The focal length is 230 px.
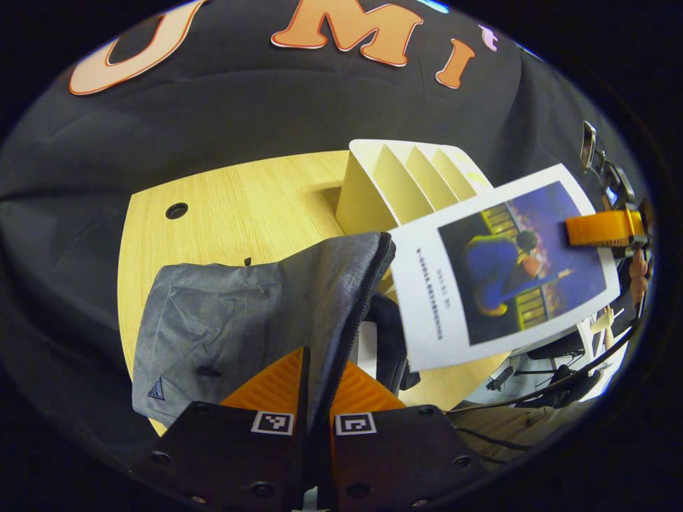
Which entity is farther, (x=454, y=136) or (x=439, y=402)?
(x=454, y=136)

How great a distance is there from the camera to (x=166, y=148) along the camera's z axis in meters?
0.363

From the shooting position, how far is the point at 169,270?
30.3 cm

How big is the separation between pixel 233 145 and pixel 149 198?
0.285 meters

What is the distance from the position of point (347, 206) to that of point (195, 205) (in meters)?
0.359

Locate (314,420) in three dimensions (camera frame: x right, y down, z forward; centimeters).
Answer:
(-0.8, 7.4, 6.8)

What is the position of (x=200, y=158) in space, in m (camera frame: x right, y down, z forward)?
(-0.352, -0.292, 0.455)

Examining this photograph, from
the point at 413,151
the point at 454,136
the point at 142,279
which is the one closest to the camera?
the point at 142,279

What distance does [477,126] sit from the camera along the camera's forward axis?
2.572 feet

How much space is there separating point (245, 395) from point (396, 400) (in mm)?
68

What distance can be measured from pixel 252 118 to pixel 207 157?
6.57 inches

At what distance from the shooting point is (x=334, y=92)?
1.415ft

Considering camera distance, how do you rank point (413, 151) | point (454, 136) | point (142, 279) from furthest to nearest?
point (454, 136), point (413, 151), point (142, 279)

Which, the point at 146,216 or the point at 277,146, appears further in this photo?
the point at 277,146

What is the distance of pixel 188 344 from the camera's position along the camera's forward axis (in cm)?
24.3

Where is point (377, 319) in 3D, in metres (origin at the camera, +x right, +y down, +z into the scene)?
(0.053, 0.103, 0.313)

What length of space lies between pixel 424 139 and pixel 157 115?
2.940ft

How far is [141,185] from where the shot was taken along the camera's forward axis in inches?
15.89

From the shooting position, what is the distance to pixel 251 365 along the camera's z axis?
0.850 ft

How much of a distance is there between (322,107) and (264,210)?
0.351 m

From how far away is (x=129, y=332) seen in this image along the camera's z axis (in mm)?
250

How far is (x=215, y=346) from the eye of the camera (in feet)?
0.845

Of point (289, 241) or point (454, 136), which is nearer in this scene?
point (289, 241)
